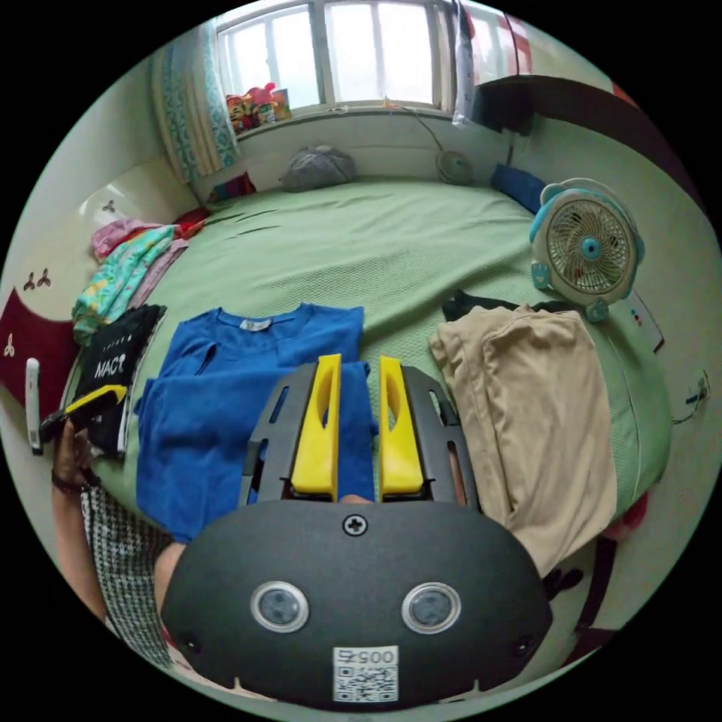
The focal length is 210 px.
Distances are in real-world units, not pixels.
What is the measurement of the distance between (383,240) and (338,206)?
1.219 feet

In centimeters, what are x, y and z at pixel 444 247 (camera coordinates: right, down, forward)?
(19.1, -27.6, 42.9)

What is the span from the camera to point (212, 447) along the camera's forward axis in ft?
0.76

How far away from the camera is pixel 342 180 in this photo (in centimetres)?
84.3

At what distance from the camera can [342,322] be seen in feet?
1.02

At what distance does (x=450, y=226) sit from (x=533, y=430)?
0.58 metres

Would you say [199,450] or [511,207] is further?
[511,207]

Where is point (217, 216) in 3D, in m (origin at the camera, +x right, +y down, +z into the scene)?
(-0.783, -0.793, 0.796)

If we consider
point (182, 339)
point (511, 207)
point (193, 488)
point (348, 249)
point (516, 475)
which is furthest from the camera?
point (511, 207)

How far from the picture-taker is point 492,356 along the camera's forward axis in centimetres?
20.6

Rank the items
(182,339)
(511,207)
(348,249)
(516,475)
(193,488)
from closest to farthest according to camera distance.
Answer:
(516,475) → (193,488) → (182,339) → (348,249) → (511,207)

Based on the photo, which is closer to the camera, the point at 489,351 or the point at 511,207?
the point at 489,351

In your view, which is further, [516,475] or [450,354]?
[450,354]

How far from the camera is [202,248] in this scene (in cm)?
59.9

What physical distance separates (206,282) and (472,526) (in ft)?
2.14

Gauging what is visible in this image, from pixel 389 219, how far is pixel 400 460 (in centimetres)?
67.7

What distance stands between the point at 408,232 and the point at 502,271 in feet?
0.87

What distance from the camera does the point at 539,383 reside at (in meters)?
0.19

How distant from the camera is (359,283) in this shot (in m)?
0.38

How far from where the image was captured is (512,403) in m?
0.19

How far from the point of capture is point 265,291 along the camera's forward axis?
383 millimetres

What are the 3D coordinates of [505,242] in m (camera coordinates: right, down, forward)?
(0.397, -0.339, 0.449)

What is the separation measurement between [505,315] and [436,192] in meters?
0.85
